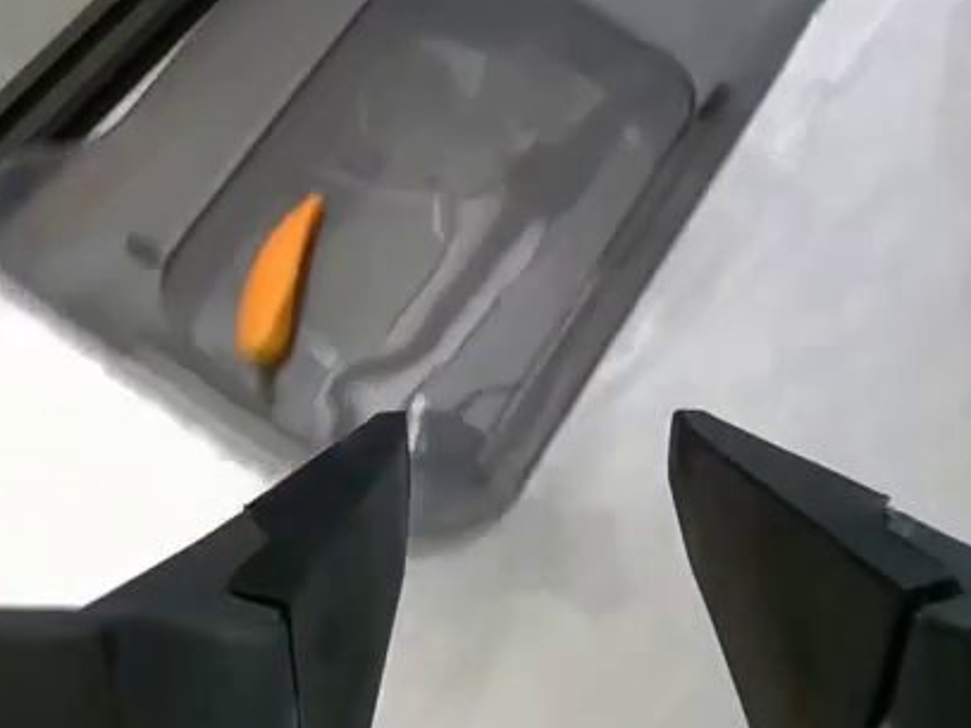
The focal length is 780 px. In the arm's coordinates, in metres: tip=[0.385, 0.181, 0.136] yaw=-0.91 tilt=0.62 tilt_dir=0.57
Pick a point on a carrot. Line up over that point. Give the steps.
Carrot: pixel (275, 280)
Going straight down, the gripper lands at: (479, 502)
Offset right in the image ~ -0.063 m
Offset up in the image ~ 0.066 m
Image right, in the arm's axes = (cos(yaw), sin(yaw)) = (cos(-0.91), sin(-0.91)) = (0.614, -0.790)
Image up, in the arm's axes = (-sin(yaw), cos(yaw)) = (0.790, 0.614)
Move = offset right * image right + offset up * image up = -0.063 * (0.614, -0.790) + 0.066 * (0.790, 0.614) = (0.013, 0.090) m
Target = tip + move = (0.385, 0.181) + (0.013, 0.090) = (0.398, 0.271) m
Distance to move = sqrt(0.013**2 + 0.090**2) = 0.091 m
Already lined up (within 0.02 m)? 0.091 >= 0.02, so no
